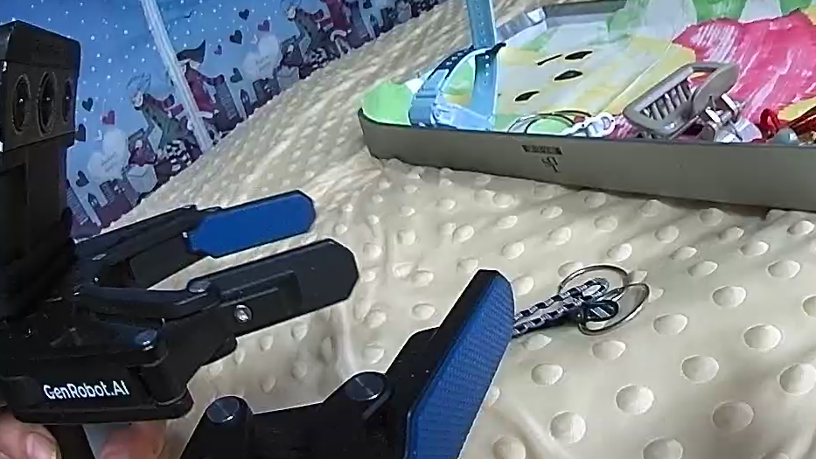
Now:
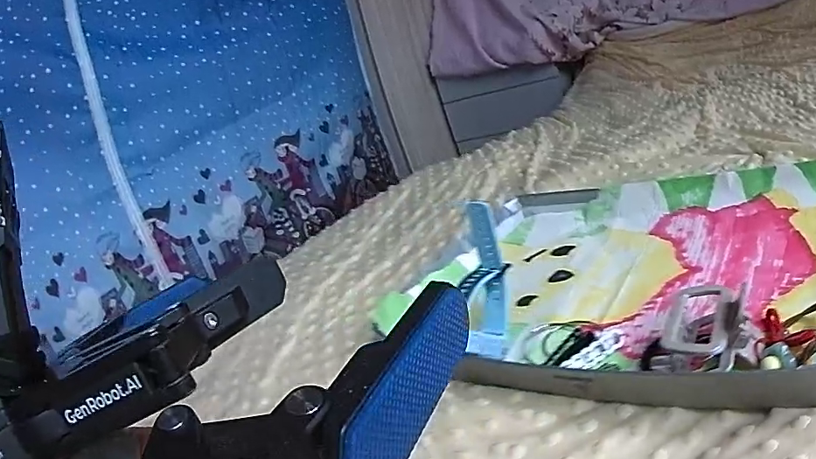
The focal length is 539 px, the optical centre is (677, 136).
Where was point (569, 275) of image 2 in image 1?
[578, 74]
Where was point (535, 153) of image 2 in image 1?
out of view
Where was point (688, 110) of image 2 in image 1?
out of view
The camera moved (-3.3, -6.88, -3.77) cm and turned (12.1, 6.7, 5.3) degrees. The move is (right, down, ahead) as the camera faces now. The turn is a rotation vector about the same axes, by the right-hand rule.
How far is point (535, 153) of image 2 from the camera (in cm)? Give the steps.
In image 1: out of view, so can't triangulate
Estimated depth ≈ 74.1 cm
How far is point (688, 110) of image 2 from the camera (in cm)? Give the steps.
In image 1: out of view, so can't triangulate
Estimated depth ≈ 80.4 cm
